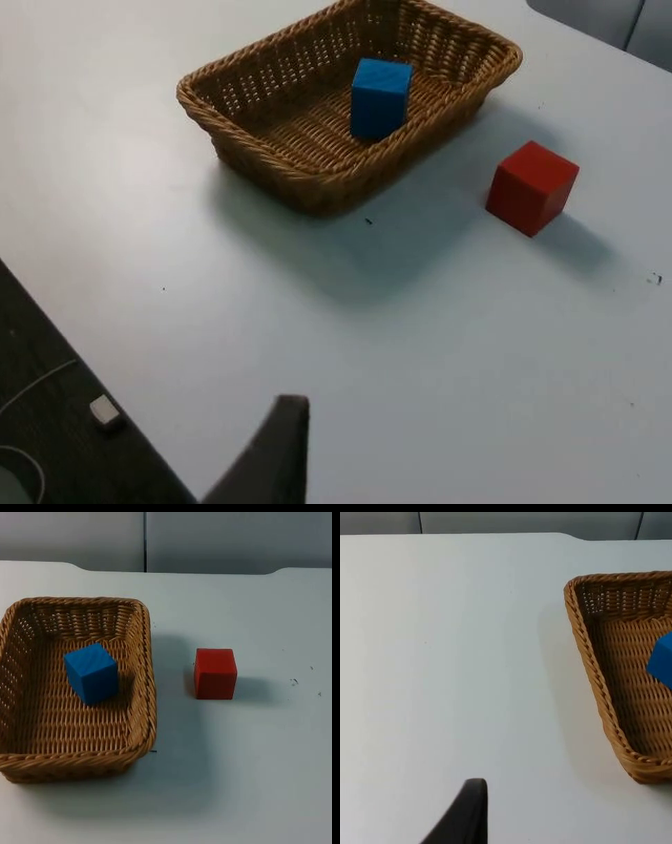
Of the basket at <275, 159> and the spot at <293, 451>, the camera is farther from the basket at <275, 159>.
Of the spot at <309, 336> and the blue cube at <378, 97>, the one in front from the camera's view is the spot at <309, 336>.
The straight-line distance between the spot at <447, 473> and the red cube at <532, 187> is 238 millimeters.
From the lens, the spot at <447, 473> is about 402 millimeters away.
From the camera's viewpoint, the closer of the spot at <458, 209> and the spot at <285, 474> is the spot at <285, 474>.
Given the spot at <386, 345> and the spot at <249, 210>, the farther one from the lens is the spot at <249, 210>.
